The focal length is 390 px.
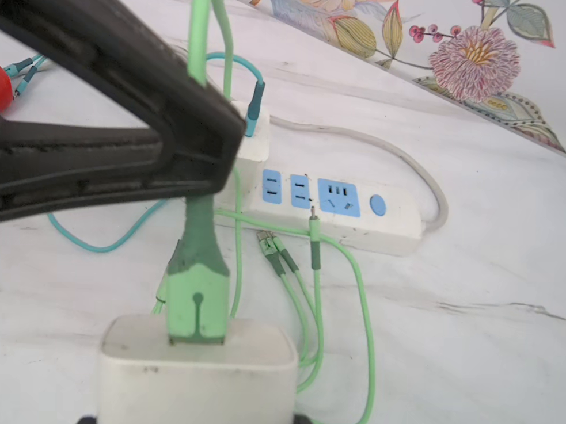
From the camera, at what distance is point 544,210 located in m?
0.46

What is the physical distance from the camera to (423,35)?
1.745 feet

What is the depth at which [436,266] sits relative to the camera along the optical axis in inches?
14.71

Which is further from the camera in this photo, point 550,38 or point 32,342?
point 550,38

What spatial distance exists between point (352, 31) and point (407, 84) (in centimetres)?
10.3

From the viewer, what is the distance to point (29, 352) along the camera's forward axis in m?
0.22

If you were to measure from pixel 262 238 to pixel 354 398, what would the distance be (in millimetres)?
127

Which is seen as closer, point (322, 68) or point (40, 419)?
point (40, 419)

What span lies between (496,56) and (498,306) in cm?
29.0

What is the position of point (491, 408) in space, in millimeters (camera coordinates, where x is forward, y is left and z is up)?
(313, -141, -131)

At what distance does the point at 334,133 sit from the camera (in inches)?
17.31

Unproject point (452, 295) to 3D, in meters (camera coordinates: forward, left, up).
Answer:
(0.361, -0.133, -0.065)

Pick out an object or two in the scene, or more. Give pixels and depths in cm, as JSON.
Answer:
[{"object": "green USB plug", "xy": [196, 302], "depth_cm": 8.0}, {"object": "white charger adapter", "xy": [192, 385], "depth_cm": 7.4}]

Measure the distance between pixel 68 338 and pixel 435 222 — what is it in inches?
13.10

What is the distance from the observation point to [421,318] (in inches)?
13.32

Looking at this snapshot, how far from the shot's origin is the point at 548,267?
413mm

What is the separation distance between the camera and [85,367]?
23.1 centimetres
